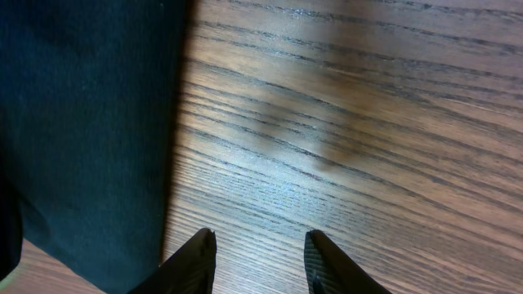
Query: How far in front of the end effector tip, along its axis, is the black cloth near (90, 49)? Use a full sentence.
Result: Looking down the gripper's axis, the fingertips are behind the black cloth near (90, 49) by 3.4 centimeters.
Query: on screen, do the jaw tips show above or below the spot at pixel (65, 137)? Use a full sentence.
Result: In the frame, the jaw tips are below the spot at pixel (65, 137).
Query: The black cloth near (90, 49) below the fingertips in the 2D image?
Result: No.
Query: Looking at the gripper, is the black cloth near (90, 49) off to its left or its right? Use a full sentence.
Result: To reach the black cloth near (90, 49), the hand has to go left.
